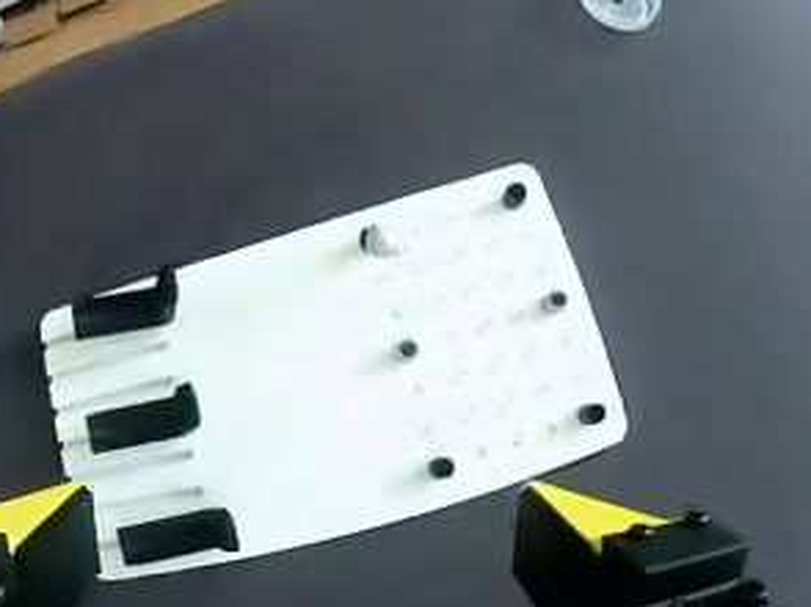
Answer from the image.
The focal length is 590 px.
The board at 335,368 has a width of 161 millimetres.
The z-distance from the camera to the board at 335,368 is 294 millimetres.
